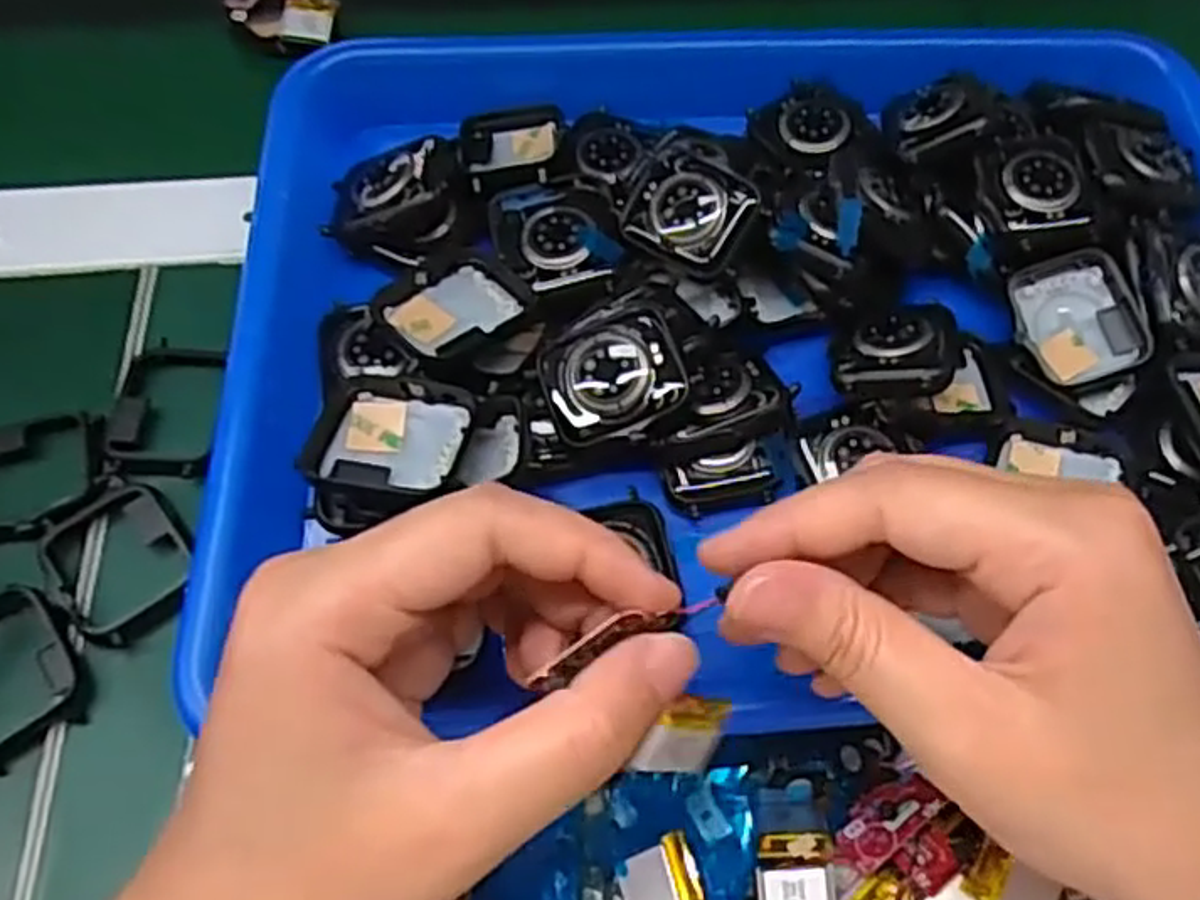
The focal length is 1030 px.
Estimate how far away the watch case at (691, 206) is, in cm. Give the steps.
Edges: (640, 176), (751, 235)
Real size ≈ 3.9 cm
Size in pixels = √((751 - 640)² + (235 - 176)²) = 126 px
Distance = focal length × real size / size in pixels = 1030 × 3.9 / 126 = 31.9 cm
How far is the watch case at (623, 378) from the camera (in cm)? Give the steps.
Edges: (545, 404), (681, 344)
Real size ≈ 4.3 cm
Size in pixels = √((681 - 545)² + (404 - 344)²) = 149 px
Distance = focal length × real size / size in pixels = 1030 × 4.3 / 149 = 29.7 cm
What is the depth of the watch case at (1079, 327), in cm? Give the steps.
Edges: (1053, 258), (1101, 381)
Real size ≈ 4.2 cm
Size in pixels = √((1101 - 1053)² + (381 - 258)²) = 132 px
Distance = focal length × real size / size in pixels = 1030 × 4.2 / 132 = 32.8 cm
